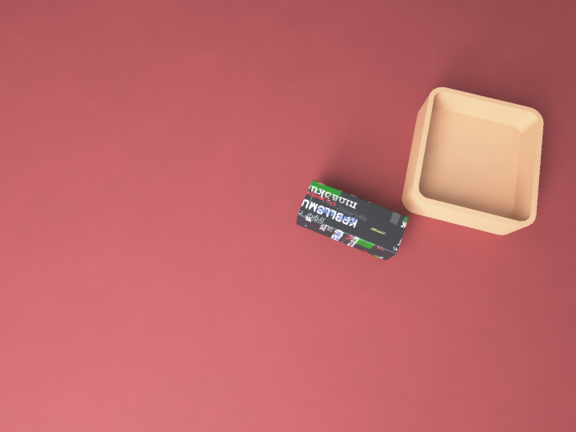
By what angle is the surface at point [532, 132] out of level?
~90°
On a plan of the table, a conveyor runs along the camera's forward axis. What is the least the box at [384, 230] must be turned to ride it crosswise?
~22°
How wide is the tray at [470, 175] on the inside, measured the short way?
~9.7 cm
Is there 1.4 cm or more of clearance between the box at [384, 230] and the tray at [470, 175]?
Yes
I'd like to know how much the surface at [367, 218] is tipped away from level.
~0°
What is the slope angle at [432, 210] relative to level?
~90°
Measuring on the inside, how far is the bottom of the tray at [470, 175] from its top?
~2.6 cm
